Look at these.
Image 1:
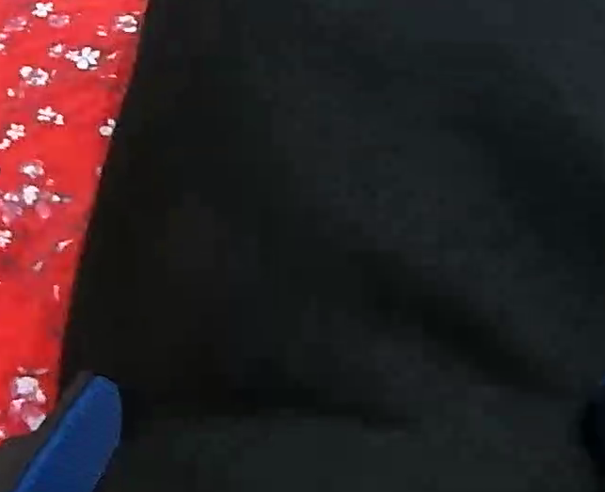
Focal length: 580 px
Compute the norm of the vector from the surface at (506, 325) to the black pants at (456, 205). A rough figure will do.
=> 0.03 m
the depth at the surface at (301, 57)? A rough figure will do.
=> 0.13 m
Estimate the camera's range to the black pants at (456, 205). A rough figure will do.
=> 0.12 m
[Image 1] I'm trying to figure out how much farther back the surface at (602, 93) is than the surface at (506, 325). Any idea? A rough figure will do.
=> 0.02 m
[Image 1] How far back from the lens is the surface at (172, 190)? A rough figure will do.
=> 0.12 m
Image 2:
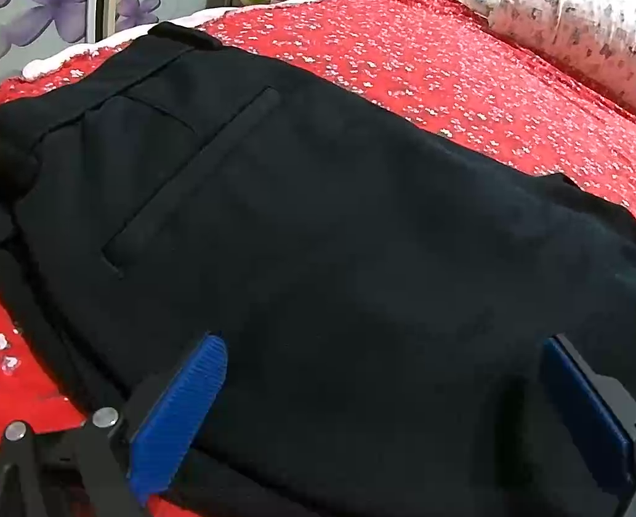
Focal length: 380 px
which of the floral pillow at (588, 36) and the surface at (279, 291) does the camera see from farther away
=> the floral pillow at (588, 36)
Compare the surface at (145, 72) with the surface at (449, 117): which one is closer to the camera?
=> the surface at (145, 72)
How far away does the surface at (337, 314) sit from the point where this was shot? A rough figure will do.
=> 0.12 m
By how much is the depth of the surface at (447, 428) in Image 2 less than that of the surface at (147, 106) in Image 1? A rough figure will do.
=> 0.03 m
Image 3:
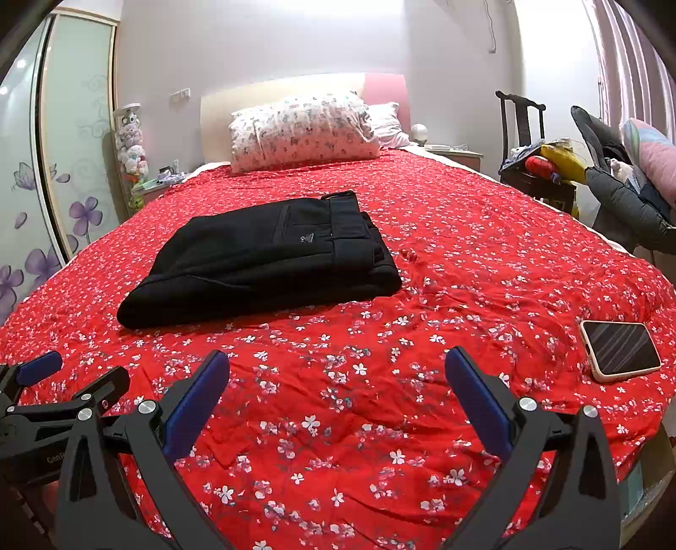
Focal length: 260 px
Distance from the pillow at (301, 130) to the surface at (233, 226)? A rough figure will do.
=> 0.87 m
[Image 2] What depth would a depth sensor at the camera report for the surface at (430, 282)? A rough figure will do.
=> 0.14 m
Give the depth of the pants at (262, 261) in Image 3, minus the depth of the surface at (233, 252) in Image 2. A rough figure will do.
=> 0.14 m
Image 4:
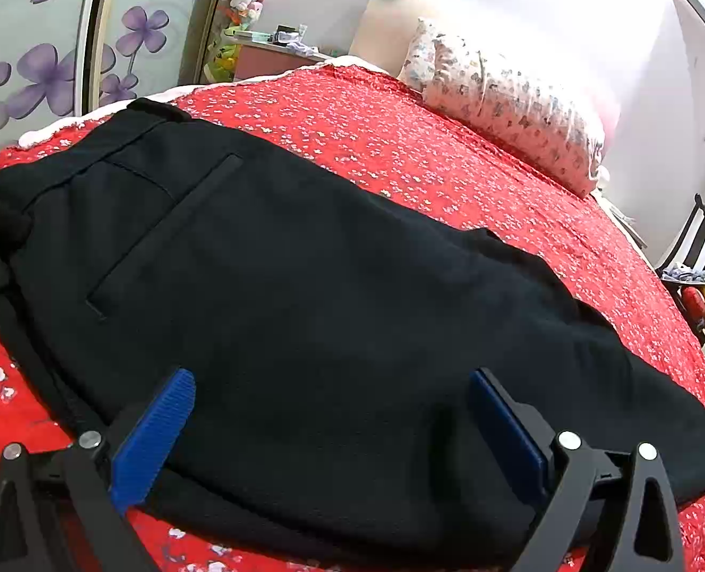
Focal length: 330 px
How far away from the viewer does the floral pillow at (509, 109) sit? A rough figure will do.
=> 0.84 m
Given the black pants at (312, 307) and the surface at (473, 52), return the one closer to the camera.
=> the black pants at (312, 307)
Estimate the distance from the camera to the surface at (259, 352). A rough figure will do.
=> 0.11 m
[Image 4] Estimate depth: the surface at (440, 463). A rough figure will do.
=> 0.11 m
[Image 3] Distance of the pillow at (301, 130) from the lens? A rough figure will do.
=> 1.02 m
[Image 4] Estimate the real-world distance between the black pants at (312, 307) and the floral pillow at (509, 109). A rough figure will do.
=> 1.04 m
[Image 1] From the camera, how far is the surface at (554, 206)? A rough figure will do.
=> 0.12 m
